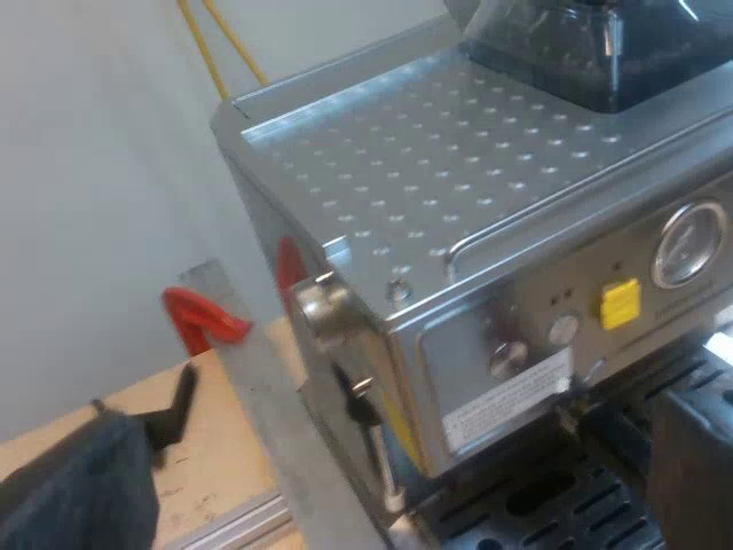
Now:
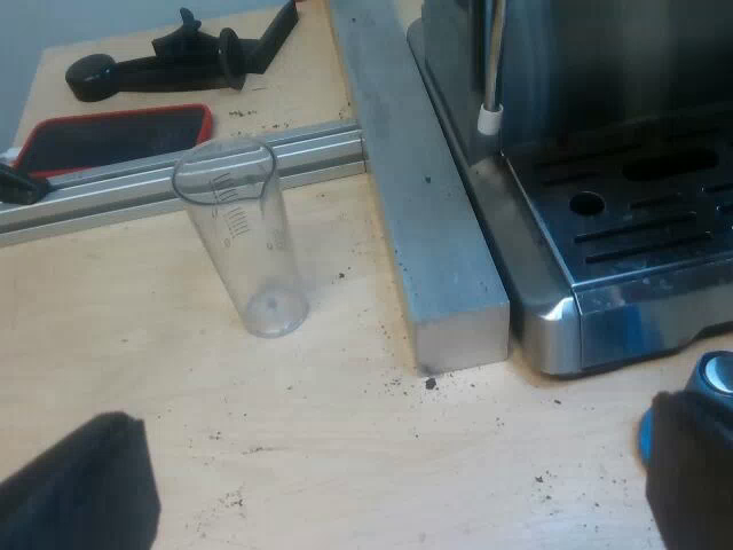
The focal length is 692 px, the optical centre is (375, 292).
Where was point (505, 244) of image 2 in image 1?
out of view
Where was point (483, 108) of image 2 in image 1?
[387, 494]
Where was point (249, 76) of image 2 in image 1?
[168, 448]
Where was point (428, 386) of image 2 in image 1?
out of view
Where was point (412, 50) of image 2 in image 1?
[309, 410]
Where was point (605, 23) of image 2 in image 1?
hidden
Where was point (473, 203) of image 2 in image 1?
out of view
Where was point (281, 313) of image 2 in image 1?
out of view
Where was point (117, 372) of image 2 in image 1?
out of view
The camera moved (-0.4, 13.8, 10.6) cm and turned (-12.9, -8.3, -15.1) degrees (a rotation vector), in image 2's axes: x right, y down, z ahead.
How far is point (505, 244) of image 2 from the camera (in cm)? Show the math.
Match in image 1: out of view, so can't triangulate
Depth by eye ≈ 37.5 cm
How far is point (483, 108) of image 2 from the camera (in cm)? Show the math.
Match in image 1: (387, 494)
Lens distortion: small
Without the rotation = (387, 494) rotated by (12.9, 8.3, 15.1) degrees = (453, 344)
Disparity in y = 344 - 108 = 236 px
Pixels from centre = 344 - 292 = 52 px
Depth = (focal length · move down - pixels from centre · move ahead) / disparity = (692 · 13.8 - 52 · 10.6) / 236 = (9549.6 - 551.2) / 236 = 8998.4 / 236 = 38.1 cm
